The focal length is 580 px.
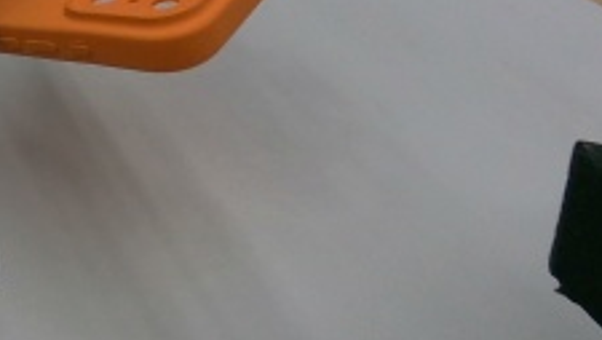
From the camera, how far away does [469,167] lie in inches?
11.52

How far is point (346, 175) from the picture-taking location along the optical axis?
27.5cm

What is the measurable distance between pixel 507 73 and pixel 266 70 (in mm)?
142

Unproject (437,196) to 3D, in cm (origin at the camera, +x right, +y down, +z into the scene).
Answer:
(6.0, 1.2, 27.5)

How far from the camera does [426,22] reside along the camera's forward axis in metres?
0.380

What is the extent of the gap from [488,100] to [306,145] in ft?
0.373

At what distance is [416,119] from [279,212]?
100 millimetres

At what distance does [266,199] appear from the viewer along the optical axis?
0.841 ft

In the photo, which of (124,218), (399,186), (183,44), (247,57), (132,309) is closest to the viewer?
(183,44)

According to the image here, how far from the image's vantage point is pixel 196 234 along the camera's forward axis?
23.7 cm

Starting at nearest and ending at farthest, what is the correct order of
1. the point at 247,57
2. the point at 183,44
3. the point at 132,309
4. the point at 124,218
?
1. the point at 183,44
2. the point at 132,309
3. the point at 124,218
4. the point at 247,57

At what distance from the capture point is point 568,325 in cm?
24.0

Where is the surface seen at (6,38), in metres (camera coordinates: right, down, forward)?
(-0.086, -0.038, 0.158)

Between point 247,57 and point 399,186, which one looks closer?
point 399,186

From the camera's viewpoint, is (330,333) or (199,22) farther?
(330,333)

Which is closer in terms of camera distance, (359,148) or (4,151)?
(4,151)

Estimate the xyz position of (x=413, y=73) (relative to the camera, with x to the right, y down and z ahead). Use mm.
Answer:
(63, -55, 339)

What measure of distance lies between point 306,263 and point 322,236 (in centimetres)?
1.6

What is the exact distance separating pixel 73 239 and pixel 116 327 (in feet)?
0.140

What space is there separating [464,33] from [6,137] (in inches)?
10.95

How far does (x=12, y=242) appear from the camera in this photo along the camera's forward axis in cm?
21.8

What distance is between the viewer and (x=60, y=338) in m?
0.197

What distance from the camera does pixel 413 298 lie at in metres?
0.235
